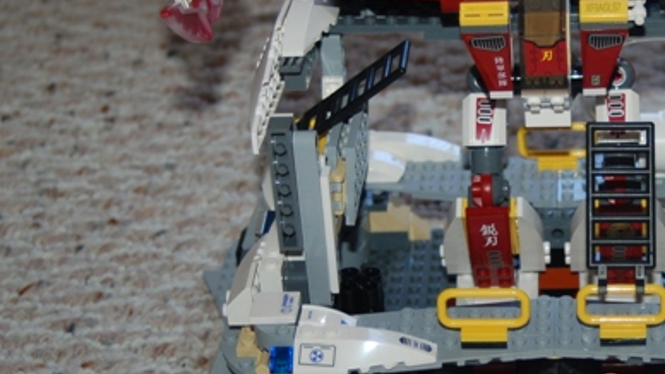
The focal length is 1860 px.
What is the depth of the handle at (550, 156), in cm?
74.0
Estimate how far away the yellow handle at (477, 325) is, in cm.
64.3
